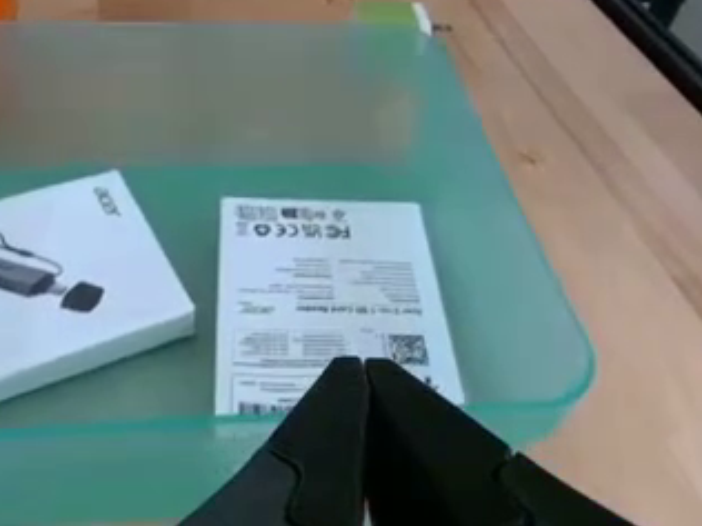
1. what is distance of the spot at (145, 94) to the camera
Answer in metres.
0.295 m
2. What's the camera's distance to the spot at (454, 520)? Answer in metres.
0.062 m
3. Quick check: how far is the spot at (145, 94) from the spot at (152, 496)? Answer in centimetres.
17.2 cm
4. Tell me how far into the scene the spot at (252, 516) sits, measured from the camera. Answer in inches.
2.4 in
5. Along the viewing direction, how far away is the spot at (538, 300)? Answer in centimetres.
22.5 cm
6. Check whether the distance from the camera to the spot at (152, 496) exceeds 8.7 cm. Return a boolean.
true
